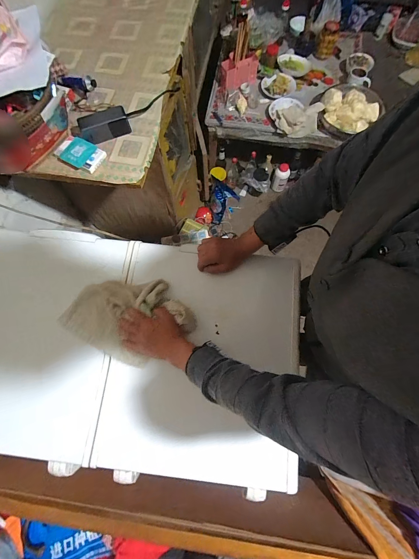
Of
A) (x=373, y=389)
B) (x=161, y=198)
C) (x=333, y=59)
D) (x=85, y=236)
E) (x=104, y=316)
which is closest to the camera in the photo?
(x=373, y=389)

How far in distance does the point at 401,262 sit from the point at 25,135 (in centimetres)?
78.4

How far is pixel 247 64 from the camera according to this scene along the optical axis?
127.7cm

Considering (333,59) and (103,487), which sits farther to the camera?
(333,59)

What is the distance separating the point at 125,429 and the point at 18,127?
2.356ft

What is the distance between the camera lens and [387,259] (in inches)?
9.83

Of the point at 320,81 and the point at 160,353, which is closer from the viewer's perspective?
the point at 160,353

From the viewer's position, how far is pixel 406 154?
25.8cm

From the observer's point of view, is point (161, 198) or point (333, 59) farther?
point (333, 59)

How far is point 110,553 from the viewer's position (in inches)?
27.94

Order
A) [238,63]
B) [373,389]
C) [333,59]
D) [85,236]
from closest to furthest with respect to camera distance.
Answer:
[373,389] < [85,236] < [238,63] < [333,59]

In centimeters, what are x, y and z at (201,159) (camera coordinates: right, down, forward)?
(-4.1, -60.2, 127.7)

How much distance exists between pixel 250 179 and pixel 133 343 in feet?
4.43

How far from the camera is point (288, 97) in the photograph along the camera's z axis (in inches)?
51.98

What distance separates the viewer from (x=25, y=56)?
1.963 ft

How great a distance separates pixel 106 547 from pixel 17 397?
52.8 cm

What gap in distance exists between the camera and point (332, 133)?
1260mm

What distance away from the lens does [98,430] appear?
551mm

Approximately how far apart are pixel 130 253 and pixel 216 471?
1.751 feet

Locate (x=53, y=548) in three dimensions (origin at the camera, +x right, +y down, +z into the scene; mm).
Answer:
(-424, 729, 689)

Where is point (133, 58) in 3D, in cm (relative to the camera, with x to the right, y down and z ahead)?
(-24.4, -71.1, 82.0)

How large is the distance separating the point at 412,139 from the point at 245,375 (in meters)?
0.37

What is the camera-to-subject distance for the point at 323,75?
1.38 metres
